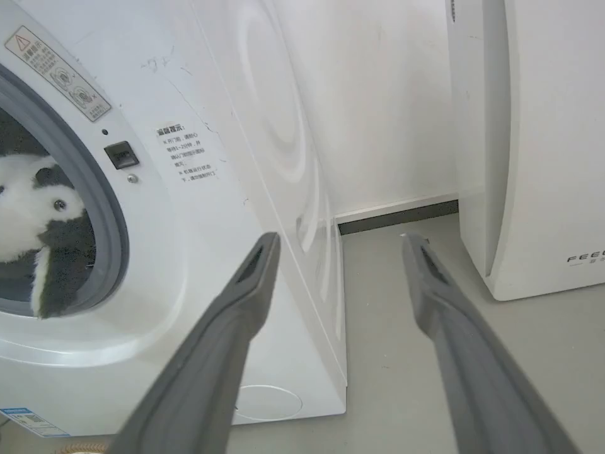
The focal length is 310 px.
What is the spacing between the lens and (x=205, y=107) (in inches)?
9.49

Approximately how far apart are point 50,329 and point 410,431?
0.538m

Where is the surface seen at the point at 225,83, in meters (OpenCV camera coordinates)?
(-0.069, -0.129, 0.285)

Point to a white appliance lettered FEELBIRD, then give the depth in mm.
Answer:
(595, 145), 358 mm

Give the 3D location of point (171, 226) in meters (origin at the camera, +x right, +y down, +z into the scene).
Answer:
(-0.132, -0.001, 0.327)

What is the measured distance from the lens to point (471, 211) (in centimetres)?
57.4

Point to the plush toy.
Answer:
(16,215)

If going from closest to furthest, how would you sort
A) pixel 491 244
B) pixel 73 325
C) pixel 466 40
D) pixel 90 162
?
pixel 90 162 → pixel 466 40 → pixel 73 325 → pixel 491 244

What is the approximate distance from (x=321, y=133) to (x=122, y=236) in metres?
0.528

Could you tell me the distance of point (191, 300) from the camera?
356 millimetres

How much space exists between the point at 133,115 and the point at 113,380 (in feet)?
1.329

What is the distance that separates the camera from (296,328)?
14.65 inches

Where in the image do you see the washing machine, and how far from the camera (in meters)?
[198,208], 0.289 meters

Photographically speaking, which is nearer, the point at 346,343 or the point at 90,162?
the point at 90,162

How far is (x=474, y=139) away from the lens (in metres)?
0.467

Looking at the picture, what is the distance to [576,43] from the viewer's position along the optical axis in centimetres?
30.1

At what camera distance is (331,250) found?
2.192 ft

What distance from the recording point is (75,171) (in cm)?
29.9

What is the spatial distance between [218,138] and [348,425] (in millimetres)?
479

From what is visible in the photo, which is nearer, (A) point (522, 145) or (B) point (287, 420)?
(A) point (522, 145)
